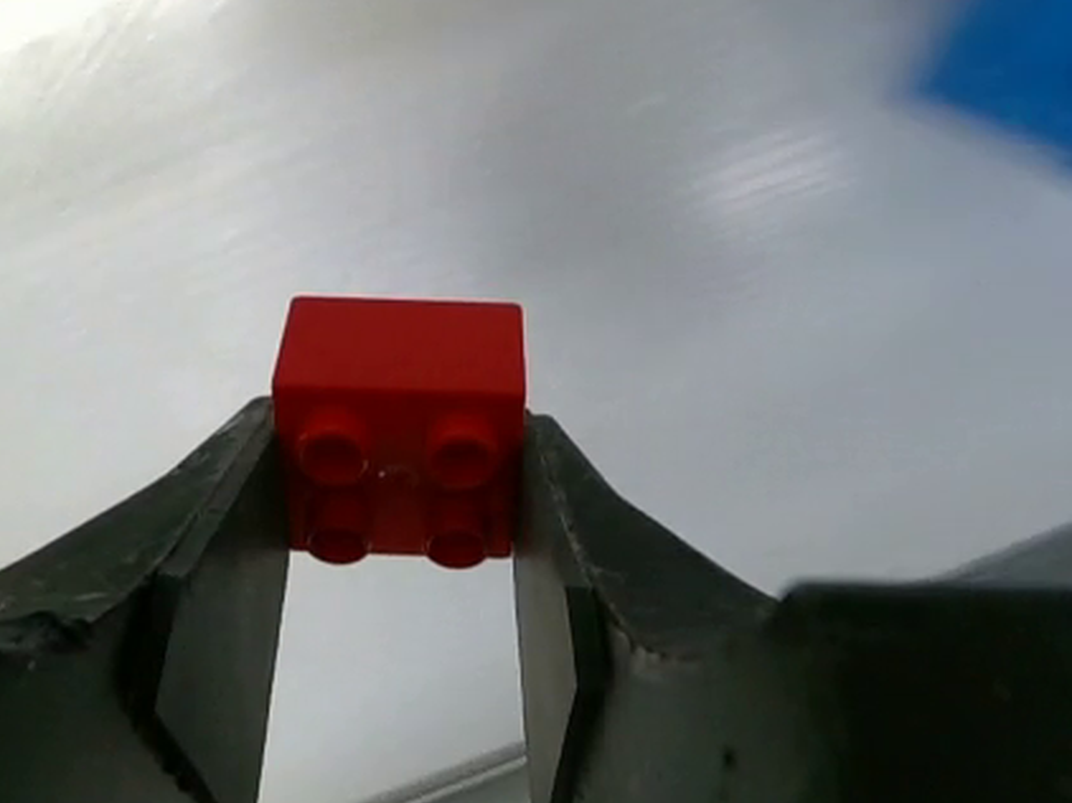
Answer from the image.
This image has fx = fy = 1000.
depth reading for the lego @ x=400, y=395 (inches):
5.0
width across the lego @ x=400, y=395 (inches):
1.3
